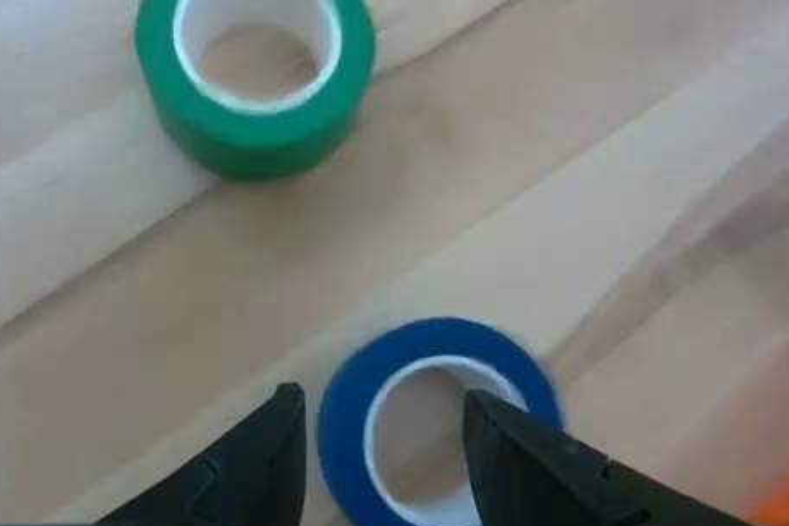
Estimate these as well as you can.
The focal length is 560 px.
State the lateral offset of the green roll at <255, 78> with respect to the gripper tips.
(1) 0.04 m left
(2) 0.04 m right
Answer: 1
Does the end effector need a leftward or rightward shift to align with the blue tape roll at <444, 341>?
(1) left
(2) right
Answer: 2
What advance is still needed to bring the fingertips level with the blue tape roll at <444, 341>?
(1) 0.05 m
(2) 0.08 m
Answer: 1
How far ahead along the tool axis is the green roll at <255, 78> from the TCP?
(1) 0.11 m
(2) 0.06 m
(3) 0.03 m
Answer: 1
